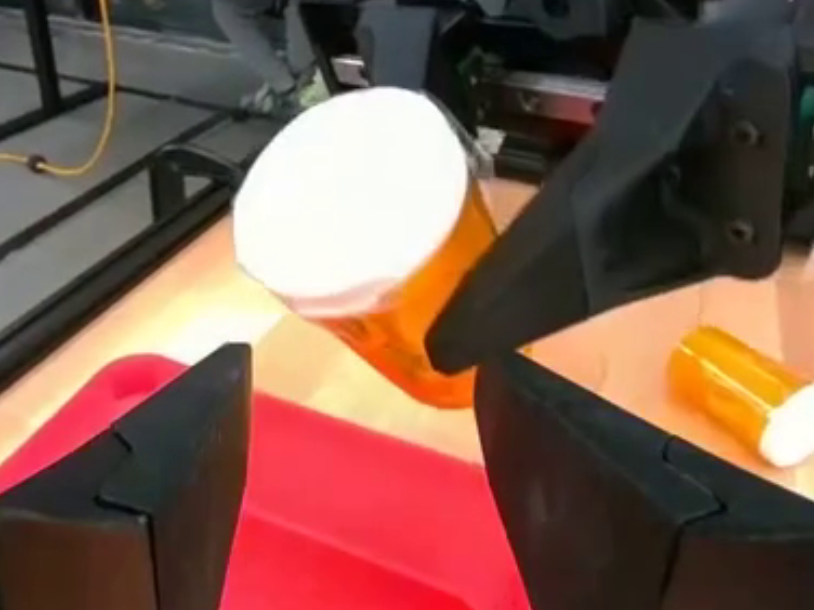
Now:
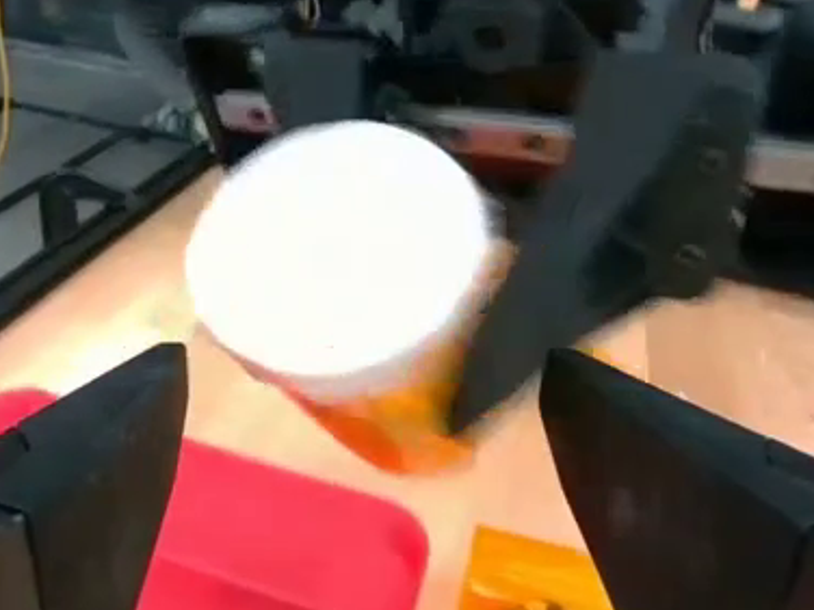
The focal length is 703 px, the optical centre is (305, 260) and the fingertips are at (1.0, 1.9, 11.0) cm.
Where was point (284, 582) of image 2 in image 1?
[395, 552]
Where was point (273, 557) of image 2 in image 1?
[385, 526]
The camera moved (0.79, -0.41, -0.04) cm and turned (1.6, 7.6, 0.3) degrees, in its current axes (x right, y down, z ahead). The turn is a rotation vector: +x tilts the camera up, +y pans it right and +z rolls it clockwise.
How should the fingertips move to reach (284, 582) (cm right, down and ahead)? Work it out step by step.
In image 1: (395, 552)
Lens distortion: small
Corrected for the turn = (395, 552) rotated by (-1.6, -7.6, -0.3) degrees = (303, 573)
Parallax in x = 303 − 284 = 19 px
Pixels from centre = 303 − 305 = -2 px
Depth = (focal length × move right − pixels from centre × move ahead) ÷ parallax = (703 × 0.79 − (-2) × (-0.04)) ÷ 19 = (555.37 − 0.08) ÷ 19 = 555.29 ÷ 19 = 29.2 cm
Right of the camera = (x − centre x) × depth ÷ focal length = (284 − 305) × 29.2 ÷ 703 = -0.9 cm
Down from the camera = (y − centre y) × depth ÷ focal length = (582 − 260) × 29.2 ÷ 703 = 13.4 cm
Offset = (right, down, depth) − fingertips = (-0.9, 13.4, 29.2) − (1.0, 1.9, 11.0) = (-1.9, 11.5, 18.2) cm
Is that point where the fingertips would close? no
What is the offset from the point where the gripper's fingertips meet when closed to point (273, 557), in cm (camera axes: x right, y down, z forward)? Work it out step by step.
In image 1: (385, 526)
Lens distortion: small
Corrected for the turn = (385, 526) rotated by (-1.6, -7.6, -0.3) degrees = (293, 547)
Parallax in x = 293 − 273 = 20 px
Pixels from centre = 293 − 305 = -12 px
Depth = (focal length × move right − pixels from centre × move ahead) ÷ parallax = (703 × 0.79 − (-12) × (-0.04)) ÷ 20 = (555.37 − 0.48) ÷ 20 = 554.89 ÷ 20 = 27.7 cm
Right of the camera = (x − centre x) × depth ÷ focal length = (273 − 305) × 27.7 ÷ 703 = -1.3 cm
Down from the camera = (y − centre y) × depth ÷ focal length = (557 − 260) × 27.7 ÷ 703 = 11.7 cm
Offset = (right, down, depth) − fingertips = (-1.3, 11.7, 27.7) − (1.0, 1.9, 11.0) = (-2.3, 9.8, 16.7) cm
Is that point where the fingertips would close? no
